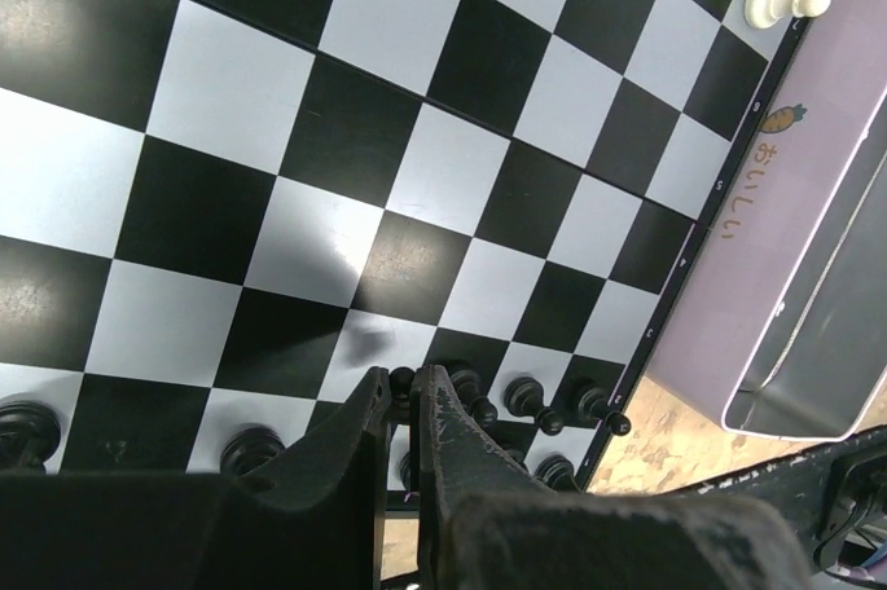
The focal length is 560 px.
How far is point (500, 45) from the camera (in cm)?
15.7
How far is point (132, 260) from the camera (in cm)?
13.6
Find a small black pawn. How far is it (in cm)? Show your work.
Pixel: (526, 405)
Edge pixels: (513, 380), (548, 434)
Apparent span = sqrt((548 - 513)^2 + (434 - 380)^2) = 64 px
Actual span ≈ 2.3 cm
Depth = focal length * actual span / apparent span = 560 * 2.3 / 64 = 20.1 cm
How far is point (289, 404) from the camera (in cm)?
16.9
